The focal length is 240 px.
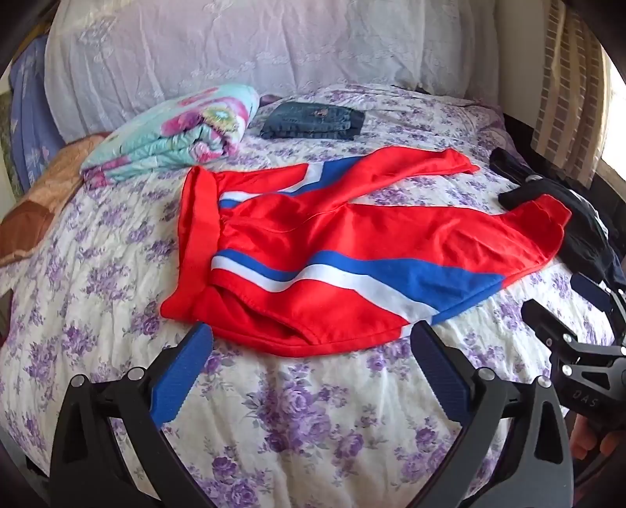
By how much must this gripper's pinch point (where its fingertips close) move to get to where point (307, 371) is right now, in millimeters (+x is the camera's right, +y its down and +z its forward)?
(-2, 50, 34)

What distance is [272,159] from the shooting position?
44.6cm

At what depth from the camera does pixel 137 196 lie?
1.139 feet

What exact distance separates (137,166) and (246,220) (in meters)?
0.365

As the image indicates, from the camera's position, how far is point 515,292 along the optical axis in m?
0.207

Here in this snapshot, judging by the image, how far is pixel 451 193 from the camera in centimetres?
37.2

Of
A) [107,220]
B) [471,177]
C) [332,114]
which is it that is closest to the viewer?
[107,220]

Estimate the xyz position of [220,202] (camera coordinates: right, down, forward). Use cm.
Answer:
(-11.4, -6.9, 28.6)

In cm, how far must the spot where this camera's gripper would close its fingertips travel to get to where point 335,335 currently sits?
5.7

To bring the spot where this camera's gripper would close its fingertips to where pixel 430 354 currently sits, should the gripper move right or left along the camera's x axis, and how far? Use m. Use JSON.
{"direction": "right", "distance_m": 0.050}

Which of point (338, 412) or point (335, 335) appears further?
point (335, 335)

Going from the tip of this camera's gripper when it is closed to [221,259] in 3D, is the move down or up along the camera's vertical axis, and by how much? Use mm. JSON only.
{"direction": "up", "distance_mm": 32}

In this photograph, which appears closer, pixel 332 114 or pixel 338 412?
pixel 338 412

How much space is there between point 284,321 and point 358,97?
29.05 inches

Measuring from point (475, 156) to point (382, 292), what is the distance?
2.137 feet

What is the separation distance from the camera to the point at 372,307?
20.7 centimetres

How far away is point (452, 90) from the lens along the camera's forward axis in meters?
0.648

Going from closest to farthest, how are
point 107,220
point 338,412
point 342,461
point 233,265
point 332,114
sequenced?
point 342,461 < point 338,412 < point 233,265 < point 107,220 < point 332,114

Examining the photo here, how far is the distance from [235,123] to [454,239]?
44.8cm

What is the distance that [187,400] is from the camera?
5.32 inches

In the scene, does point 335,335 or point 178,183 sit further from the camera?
point 178,183

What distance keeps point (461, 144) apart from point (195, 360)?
840 millimetres

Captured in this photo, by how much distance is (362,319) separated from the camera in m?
0.195

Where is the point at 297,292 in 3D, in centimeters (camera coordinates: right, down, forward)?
(-1.0, 2.9, 19.6)

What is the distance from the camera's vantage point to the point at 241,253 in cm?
22.9

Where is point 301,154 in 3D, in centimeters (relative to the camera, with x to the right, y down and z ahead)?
(-1.8, -21.0, 46.1)

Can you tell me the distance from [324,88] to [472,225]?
0.657 metres
